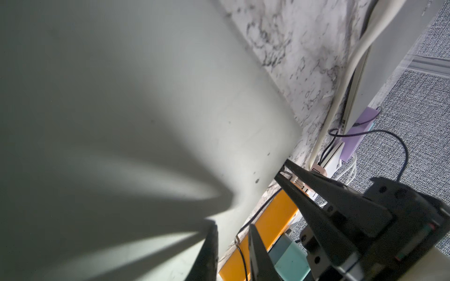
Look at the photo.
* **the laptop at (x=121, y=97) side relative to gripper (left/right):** left
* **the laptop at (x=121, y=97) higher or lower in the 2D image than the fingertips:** higher
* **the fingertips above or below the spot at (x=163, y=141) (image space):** below
